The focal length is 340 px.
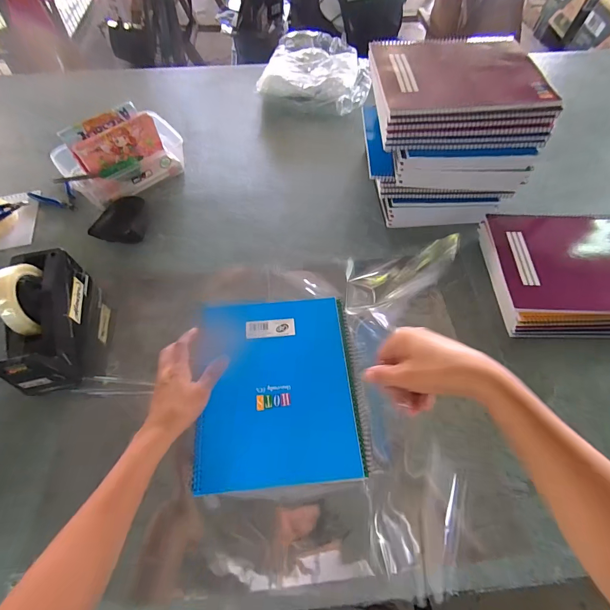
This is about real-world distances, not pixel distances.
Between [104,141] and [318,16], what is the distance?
1.535m

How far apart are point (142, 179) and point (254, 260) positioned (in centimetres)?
30.9

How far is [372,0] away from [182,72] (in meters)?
0.872

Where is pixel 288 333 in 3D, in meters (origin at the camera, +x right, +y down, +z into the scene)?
(-0.024, 0.042, 0.490)

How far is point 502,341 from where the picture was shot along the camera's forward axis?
0.542 m

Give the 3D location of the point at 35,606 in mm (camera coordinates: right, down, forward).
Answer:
(-217, 243, 270)

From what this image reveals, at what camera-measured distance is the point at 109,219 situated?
64.8 centimetres

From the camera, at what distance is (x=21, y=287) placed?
468mm

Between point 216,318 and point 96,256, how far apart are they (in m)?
0.329

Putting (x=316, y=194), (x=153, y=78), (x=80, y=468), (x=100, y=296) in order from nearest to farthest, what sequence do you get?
(x=80, y=468), (x=100, y=296), (x=316, y=194), (x=153, y=78)

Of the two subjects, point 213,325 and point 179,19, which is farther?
point 179,19

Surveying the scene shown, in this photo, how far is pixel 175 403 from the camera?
0.387 m

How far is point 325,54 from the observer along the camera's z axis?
0.927m

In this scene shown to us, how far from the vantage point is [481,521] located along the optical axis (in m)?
0.438

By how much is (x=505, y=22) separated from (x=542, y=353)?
2.213 metres

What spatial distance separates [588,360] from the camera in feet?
1.710

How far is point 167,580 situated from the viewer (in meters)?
0.481

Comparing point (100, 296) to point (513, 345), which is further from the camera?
point (100, 296)

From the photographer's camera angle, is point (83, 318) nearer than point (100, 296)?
Yes

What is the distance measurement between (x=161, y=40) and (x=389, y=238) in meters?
1.727

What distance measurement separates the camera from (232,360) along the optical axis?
454mm

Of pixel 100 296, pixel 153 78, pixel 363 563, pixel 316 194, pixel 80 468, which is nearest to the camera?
pixel 363 563

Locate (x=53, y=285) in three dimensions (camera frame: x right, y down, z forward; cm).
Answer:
(-37.8, -2.9, 50.4)
